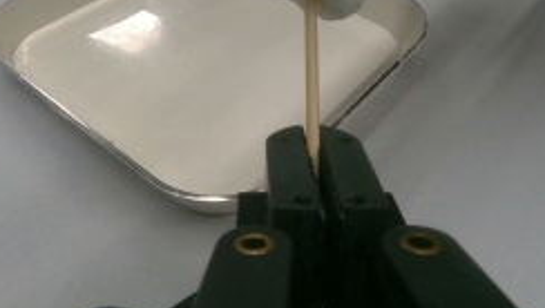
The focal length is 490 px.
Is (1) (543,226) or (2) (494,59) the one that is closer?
(1) (543,226)

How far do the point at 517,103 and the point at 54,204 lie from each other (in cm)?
18.8

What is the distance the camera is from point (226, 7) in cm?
23.8

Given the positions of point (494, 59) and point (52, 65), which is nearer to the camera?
point (52, 65)

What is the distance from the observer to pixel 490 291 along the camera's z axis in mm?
62

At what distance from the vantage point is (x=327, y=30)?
0.230 metres

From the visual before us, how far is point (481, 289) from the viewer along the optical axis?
0.204 feet

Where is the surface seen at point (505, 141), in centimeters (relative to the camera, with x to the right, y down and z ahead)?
(9.3, -0.5, 19.5)

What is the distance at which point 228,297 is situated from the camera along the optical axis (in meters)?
0.061

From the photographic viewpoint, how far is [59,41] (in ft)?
0.699

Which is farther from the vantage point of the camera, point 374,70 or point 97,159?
point 374,70

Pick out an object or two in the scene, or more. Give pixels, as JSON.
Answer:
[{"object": "thin wooden skewer", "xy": [311, 72]}]

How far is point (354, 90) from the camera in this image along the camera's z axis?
0.668ft

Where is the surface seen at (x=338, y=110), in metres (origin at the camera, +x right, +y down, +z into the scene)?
(0.026, -0.018, 0.194)

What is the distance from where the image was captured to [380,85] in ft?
0.613

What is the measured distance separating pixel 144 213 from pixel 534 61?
0.624 feet

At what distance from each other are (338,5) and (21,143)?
4.93 inches
